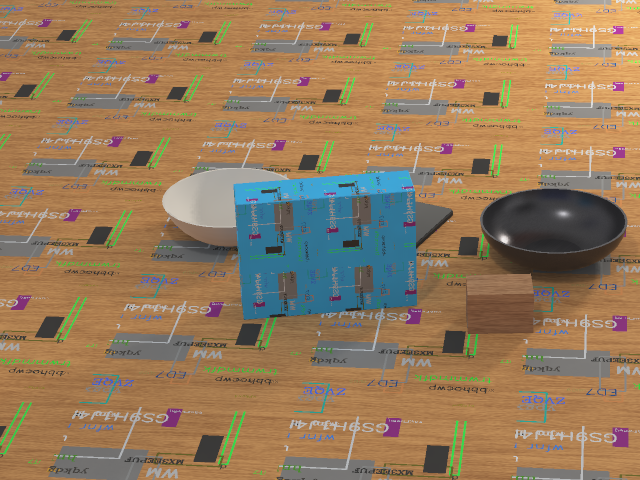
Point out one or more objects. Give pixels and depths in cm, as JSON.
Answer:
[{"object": "box", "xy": [326, 244], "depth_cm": 226.1}, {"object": "block", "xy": [499, 303], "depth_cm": 222.4}]

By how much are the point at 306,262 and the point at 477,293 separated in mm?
216

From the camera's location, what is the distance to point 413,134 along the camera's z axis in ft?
9.146

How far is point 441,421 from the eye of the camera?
2.073 metres

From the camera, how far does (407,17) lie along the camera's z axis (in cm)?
324.3

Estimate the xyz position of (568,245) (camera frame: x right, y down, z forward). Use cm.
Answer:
(33.0, 0.7, 243.4)

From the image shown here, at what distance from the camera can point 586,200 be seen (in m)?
2.466

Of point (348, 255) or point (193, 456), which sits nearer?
point (193, 456)

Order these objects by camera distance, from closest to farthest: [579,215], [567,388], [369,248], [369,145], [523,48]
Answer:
1. [567,388]
2. [369,248]
3. [579,215]
4. [369,145]
5. [523,48]

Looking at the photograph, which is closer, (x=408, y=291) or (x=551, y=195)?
(x=408, y=291)

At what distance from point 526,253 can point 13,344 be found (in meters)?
0.653

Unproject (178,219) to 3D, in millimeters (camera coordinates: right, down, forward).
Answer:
(-188, -27, 2437)

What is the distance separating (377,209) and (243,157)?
1.745 ft

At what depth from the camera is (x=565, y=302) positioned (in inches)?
90.76

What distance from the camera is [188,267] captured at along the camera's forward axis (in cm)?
243.1

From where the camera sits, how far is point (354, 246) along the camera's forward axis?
89.22 inches

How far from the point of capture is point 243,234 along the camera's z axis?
2244 millimetres

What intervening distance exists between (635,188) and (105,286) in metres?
0.764
